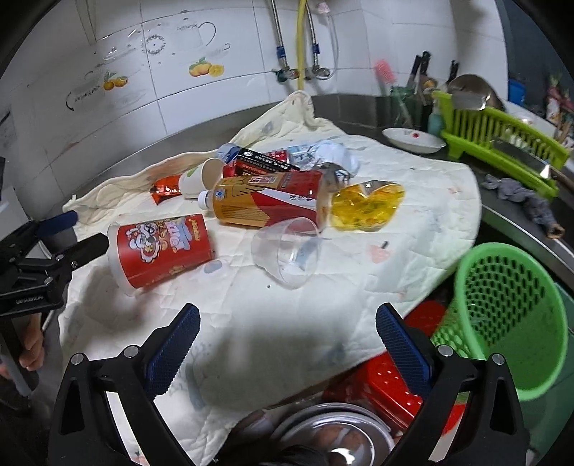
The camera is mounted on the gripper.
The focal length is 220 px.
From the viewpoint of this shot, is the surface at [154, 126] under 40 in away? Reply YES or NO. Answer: YES
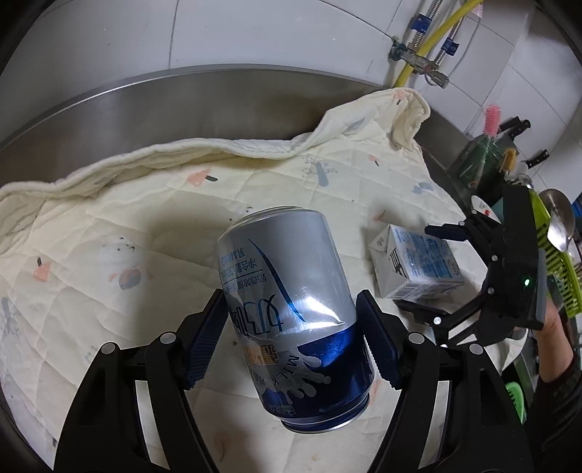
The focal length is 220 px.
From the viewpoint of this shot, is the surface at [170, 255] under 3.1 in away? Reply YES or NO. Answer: NO
